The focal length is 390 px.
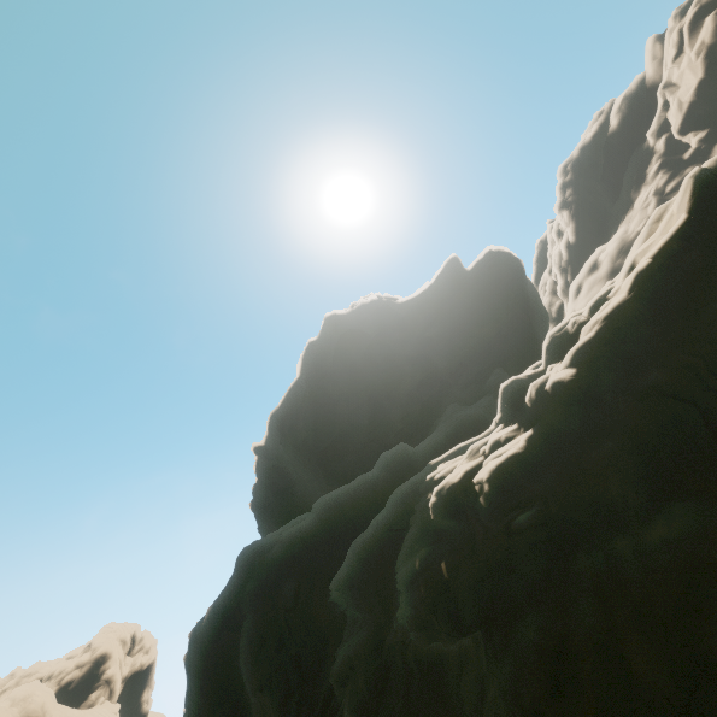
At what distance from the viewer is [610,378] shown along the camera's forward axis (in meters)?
11.5

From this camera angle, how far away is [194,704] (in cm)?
2248

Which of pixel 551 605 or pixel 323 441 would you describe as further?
pixel 323 441

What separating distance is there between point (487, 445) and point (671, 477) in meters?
5.28

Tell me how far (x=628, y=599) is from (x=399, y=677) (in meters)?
9.77

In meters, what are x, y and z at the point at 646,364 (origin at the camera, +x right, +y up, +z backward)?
(8.14, -0.19, -10.91)

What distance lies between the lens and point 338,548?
22801 millimetres

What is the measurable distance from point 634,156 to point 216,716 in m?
100

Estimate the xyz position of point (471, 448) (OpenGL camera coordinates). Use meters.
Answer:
(4.39, -3.52, -14.87)

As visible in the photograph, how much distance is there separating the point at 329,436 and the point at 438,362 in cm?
1454

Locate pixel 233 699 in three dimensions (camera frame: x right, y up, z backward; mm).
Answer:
(-7352, -20040, -22181)

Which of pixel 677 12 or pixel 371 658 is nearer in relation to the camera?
pixel 371 658

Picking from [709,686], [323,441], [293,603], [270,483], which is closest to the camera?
[709,686]

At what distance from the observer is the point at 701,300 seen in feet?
33.2

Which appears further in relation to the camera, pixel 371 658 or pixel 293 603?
pixel 293 603

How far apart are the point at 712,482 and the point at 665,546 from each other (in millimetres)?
2351

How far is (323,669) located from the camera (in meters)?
19.4

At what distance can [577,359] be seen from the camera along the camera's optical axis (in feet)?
39.5

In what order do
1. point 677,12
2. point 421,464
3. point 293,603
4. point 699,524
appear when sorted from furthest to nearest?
point 677,12
point 421,464
point 293,603
point 699,524

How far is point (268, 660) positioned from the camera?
65.1 ft

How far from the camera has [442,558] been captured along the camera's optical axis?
12465mm

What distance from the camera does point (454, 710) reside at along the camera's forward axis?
12365 millimetres

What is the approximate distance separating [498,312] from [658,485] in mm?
34256
